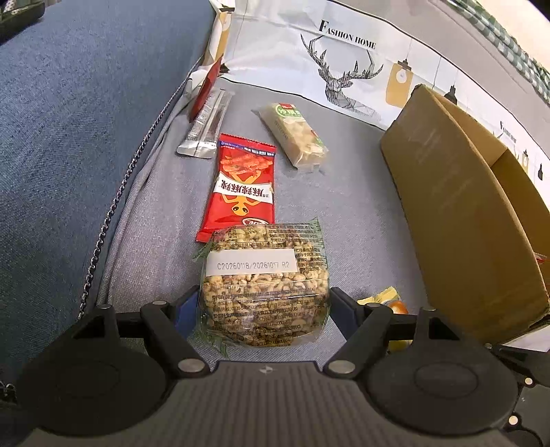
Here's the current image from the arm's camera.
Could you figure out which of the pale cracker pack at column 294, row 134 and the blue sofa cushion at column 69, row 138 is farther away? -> the pale cracker pack
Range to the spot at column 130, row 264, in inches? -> about 6.2 in
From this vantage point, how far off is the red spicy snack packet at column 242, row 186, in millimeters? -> about 230 mm
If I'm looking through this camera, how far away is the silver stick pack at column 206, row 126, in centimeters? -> about 27.2 cm
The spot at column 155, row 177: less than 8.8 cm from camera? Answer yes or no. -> no
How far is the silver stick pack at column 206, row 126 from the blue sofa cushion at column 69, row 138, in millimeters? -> about 202 mm
